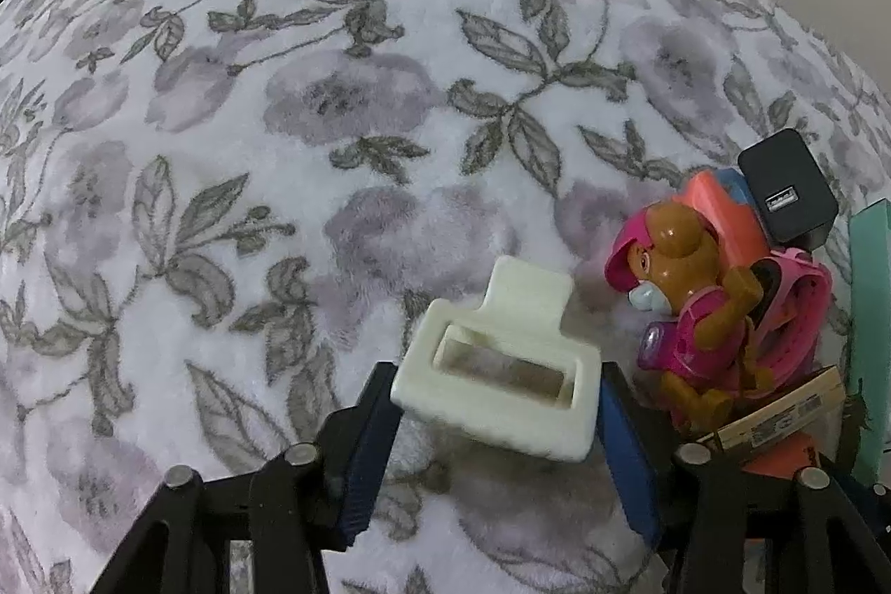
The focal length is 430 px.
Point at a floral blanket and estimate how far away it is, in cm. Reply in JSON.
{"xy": [278, 104], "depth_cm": 16.0}
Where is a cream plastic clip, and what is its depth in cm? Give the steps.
Pixel: (515, 323)
Opposite edges: (420, 324), (599, 382)
Size in pixels = sqrt((599 - 420)**2 + (382 - 324)**2) = 188 px
Real size ~ 5.1 cm
Depth = focal length * real size / size in pixels = 430 * 5.1 / 188 = 11.7 cm
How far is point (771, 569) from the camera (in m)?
0.055
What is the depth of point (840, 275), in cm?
18.1
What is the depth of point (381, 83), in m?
0.170
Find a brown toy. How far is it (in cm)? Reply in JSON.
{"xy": [663, 259], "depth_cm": 12.8}
